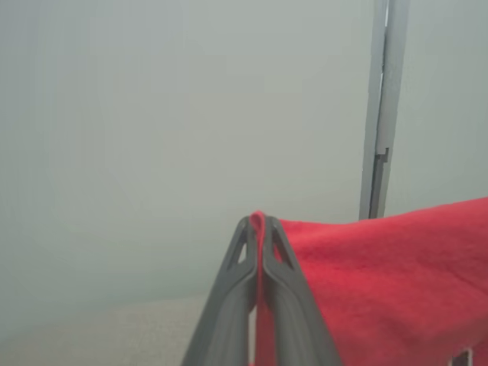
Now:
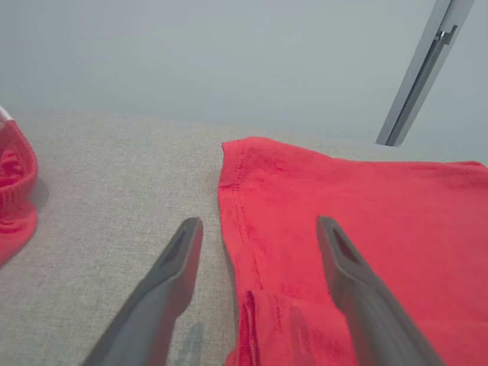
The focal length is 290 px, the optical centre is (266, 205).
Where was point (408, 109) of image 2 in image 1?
[374, 215]
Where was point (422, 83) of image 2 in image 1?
[378, 193]
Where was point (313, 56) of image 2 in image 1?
[280, 200]
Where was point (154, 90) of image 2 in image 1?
[151, 259]
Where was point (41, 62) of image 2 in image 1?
[49, 260]
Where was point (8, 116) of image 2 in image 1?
out of view
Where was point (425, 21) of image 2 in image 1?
[362, 151]
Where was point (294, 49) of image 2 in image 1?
[263, 199]
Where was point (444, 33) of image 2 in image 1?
[380, 154]
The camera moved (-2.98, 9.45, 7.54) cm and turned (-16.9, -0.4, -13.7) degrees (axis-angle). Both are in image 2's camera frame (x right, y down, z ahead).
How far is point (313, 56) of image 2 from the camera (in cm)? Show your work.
In image 1: (280, 200)
Lens distortion: small
Corrected for the turn = (280, 200) rotated by (16.9, 0.4, 13.7) degrees = (294, 116)
Parallax in y = 116 - 56 = 60 px
Pixels from centre = 116 - 205 = -89 px
Depth = (focal length × move down - pixels from centre × move ahead) / parallax = (290 × 9.45 - (-89) × 7.54) / 60 = (2740.5 - (-671.06)) / 60 = 3411.56 / 60 = 56.9 cm
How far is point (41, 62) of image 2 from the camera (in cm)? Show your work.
In image 1: (49, 260)
Lens distortion: too large to triangulate
Depth ≈ 51.4 cm
